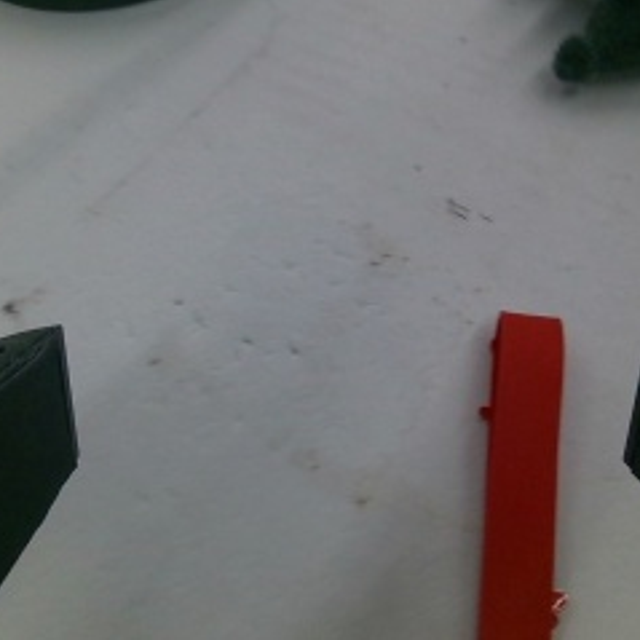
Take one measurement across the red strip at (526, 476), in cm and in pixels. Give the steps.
Real size ≈ 1.7 cm
Edge pixels: (488, 476), (555, 476)
Apparent size = 555 - 488 = 67 px
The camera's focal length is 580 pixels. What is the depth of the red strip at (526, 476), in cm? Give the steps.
Distance = focal length * real size / apparent size = 580 * 1.7 / 67 = 14.7 cm
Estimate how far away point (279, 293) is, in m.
0.18
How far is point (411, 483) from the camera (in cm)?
15.3
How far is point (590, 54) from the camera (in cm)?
20.4
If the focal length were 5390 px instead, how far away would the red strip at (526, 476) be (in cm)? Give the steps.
Distance = focal length * real size / apparent size = 5390 * 1.7 / 67 = 136.8 cm
